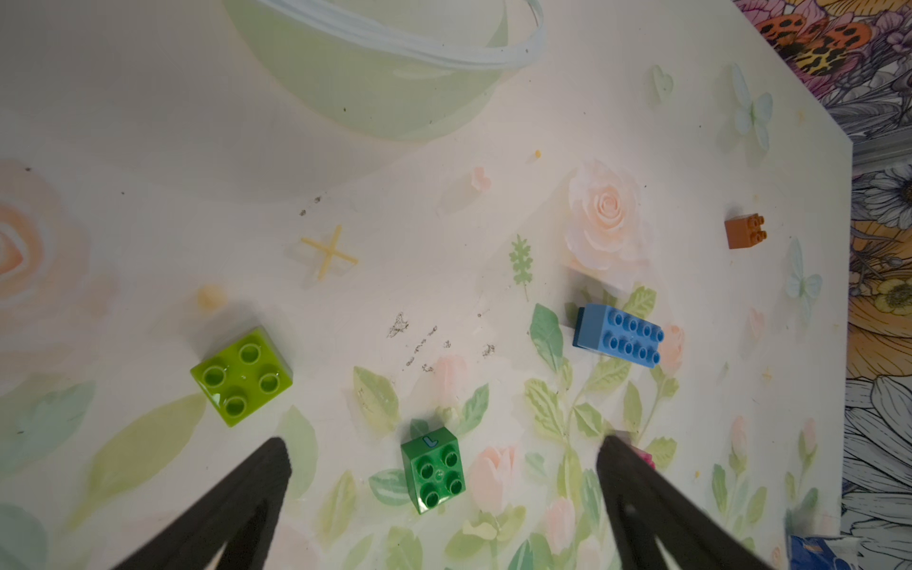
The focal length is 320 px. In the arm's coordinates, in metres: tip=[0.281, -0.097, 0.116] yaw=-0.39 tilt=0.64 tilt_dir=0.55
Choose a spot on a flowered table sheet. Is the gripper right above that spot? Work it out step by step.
Flowered table sheet: at (172, 171)
Going straight down, the gripper lands at: (373, 369)
Error right in the image ~ -0.100 m
Error up in the image ~ 0.104 m
Image right, in the arm's axes = (cos(yaw), sin(yaw)) = (cos(-0.39), sin(-0.39)) = (0.925, -0.380)
Image up, in the arm's axes = (-sin(yaw), cos(yaw)) = (0.380, 0.925)
Move = error right * image right + error up * image up = -0.100 * (0.925, -0.380) + 0.104 * (0.380, 0.925) = (-0.053, 0.134) m
Target = tip + move = (0.281, -0.097) + (-0.053, 0.134) = (0.228, 0.037) m
Distance to move = sqrt((-0.053)**2 + 0.134**2) = 0.144 m
Lined up (within 0.02 m)? 0.144 >= 0.02, so no
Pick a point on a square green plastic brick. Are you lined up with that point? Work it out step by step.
Square green plastic brick: at (245, 375)
Going straight down, the gripper lands at: (373, 369)
Error right in the image ~ -0.064 m
Error up in the image ~ 0.009 m
Image right, in the arm's axes = (cos(yaw), sin(yaw)) = (cos(-0.39), sin(-0.39)) = (0.925, -0.380)
Image up, in the arm's axes = (-sin(yaw), cos(yaw)) = (0.380, 0.925)
Move = error right * image right + error up * image up = -0.064 * (0.925, -0.380) + 0.009 * (0.380, 0.925) = (-0.056, 0.033) m
Target = tip + move = (0.281, -0.097) + (-0.056, 0.033) = (0.225, -0.064) m
Distance to move = sqrt((-0.056)**2 + 0.033**2) = 0.065 m
Lined up (within 0.02 m)? 0.065 >= 0.02, so no
